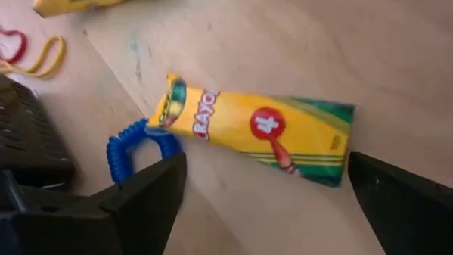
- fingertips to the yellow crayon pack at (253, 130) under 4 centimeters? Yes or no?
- Yes
